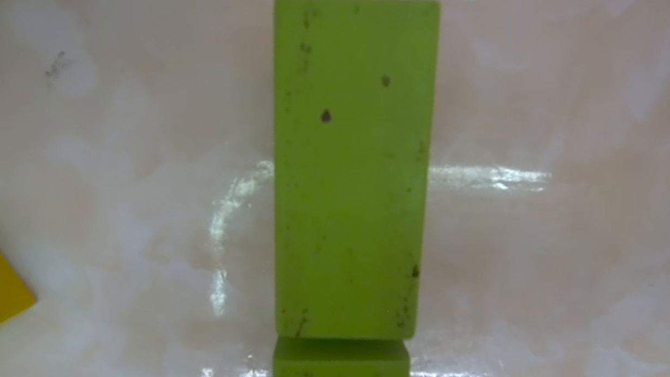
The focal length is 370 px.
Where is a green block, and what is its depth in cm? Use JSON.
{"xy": [383, 108], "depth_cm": 6.6}
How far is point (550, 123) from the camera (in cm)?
9.5
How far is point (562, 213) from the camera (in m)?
0.100
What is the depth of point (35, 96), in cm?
9.4
